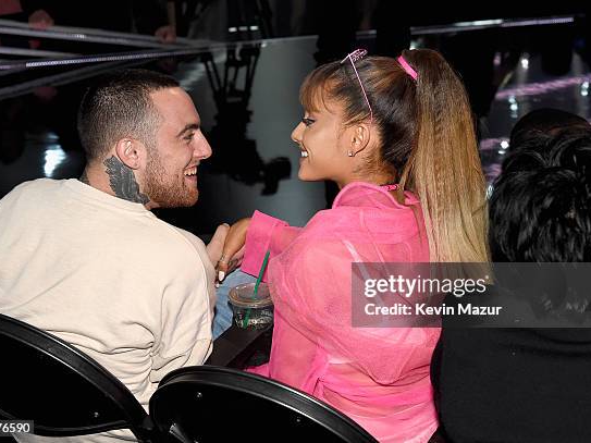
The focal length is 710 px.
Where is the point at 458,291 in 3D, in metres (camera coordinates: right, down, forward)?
(0.28, 0.12, 1.20)

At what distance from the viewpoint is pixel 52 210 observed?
1.28 m

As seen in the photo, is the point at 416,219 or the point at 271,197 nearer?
the point at 416,219

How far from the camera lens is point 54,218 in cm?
127

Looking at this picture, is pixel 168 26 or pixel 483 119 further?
pixel 168 26

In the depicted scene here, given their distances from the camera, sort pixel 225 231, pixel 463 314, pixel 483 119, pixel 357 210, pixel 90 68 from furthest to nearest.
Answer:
pixel 90 68, pixel 483 119, pixel 225 231, pixel 357 210, pixel 463 314

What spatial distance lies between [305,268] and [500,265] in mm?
354

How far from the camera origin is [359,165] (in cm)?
140

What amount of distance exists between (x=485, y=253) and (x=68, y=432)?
0.82 metres

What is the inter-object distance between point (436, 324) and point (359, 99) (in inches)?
17.8

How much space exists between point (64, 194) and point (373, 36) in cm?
623

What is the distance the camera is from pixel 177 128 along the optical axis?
4.84 feet

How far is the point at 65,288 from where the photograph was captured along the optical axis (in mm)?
1210

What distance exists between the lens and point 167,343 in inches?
50.3

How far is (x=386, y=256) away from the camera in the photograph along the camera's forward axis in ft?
4.19

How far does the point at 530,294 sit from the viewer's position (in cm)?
97

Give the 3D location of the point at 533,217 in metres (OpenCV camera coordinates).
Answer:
(0.31, -0.01, 0.94)

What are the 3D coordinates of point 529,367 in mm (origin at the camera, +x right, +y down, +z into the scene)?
(314, 195, 956)

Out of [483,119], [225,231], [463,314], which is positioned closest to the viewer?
[463,314]

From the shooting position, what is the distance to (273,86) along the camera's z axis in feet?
17.4

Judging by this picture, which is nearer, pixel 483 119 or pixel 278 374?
pixel 278 374

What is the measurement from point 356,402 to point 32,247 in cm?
67

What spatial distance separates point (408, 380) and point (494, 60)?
4553 mm
